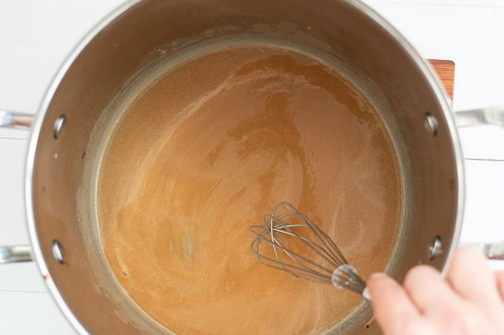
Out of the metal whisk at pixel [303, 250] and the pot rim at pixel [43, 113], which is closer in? The pot rim sits closer.
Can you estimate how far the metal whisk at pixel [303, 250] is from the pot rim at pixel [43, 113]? I'd say 19.0 cm.
